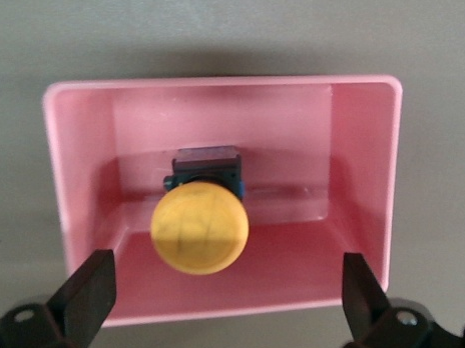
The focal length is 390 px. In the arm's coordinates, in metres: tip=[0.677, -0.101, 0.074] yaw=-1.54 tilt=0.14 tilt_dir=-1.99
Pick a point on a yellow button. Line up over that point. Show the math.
Yellow button: at (198, 222)
Spot straight below the gripper: (232, 262)
Error right in the picture ≈ -0.013 m
Error up in the picture ≈ 0.022 m
Picture right, in the arm's axes = (cos(yaw), sin(yaw)) = (cos(-1.54), sin(-1.54)) = (0.031, -1.000)
Picture up, in the arm's axes = (-sin(yaw), cos(yaw)) = (1.000, 0.031)
Move = error right × picture right + error up × picture up = -0.013 × (0.031, -1.000) + 0.022 × (1.000, 0.031) = (0.022, 0.014) m
Goal = tip + move = (0.677, -0.101) + (0.022, 0.014) = (0.699, -0.087) m
Length of the move = √(0.022² + 0.014²) = 0.026 m
Lined up to begin with (within 0.02 m)? 0.026 ≥ 0.02, so no
